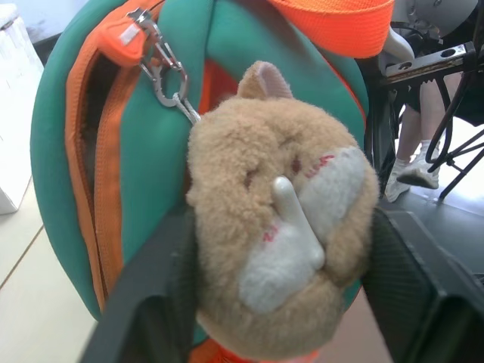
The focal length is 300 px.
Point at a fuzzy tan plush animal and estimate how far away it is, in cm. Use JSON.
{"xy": [283, 194], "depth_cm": 7.4}
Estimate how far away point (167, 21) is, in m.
0.091
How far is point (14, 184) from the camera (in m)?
0.404
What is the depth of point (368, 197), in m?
0.079
